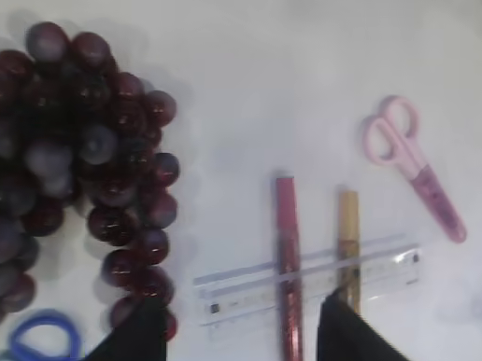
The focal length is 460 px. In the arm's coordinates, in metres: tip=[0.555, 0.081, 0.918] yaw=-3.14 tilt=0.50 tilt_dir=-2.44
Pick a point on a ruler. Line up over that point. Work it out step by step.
Ruler: at (310, 278)
Where the gripper would land: (149, 260)
Offset right in the image ≈ 0.111 m
Offset up in the image ≈ -0.022 m
Image right, in the arm's axes = (cos(yaw), sin(yaw)) = (cos(-3.14), sin(-3.14)) = (-1.000, -0.002)
Image up, in the arm's axes = (-sin(yaw), cos(yaw)) = (0.002, -1.000)
Move = offset right × image right + offset up × image up = 0.111 × (-1.000, -0.002) + (-0.022) × (0.002, -1.000) = (-0.111, 0.022) m
Goal = tip + move = (0.555, 0.081) + (-0.111, 0.022) = (0.444, 0.103) m
Distance to move = √((-0.111)² + 0.022²) = 0.113 m
Lined up before the move (within 0.02 m)? 0.113 ≥ 0.02, so no
